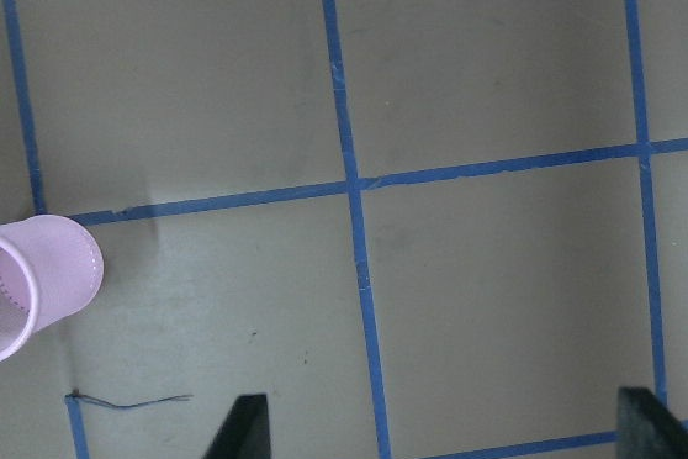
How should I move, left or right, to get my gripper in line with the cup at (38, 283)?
Left.
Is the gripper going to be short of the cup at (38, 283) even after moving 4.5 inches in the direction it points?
Yes.
